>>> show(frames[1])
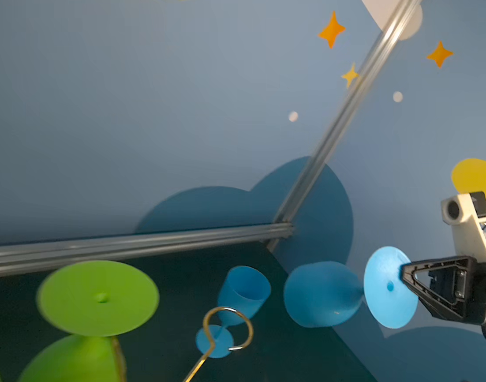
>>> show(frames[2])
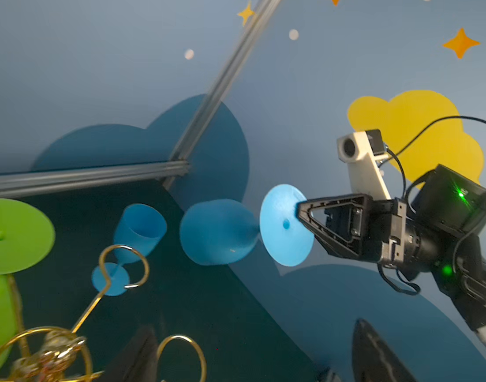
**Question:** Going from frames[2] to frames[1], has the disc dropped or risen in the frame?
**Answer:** dropped

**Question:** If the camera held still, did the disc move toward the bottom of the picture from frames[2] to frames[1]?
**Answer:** yes

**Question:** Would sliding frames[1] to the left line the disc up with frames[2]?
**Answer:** yes

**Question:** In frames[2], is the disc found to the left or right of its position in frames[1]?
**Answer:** left

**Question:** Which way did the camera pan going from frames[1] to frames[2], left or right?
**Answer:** right

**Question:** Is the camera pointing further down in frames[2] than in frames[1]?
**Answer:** yes

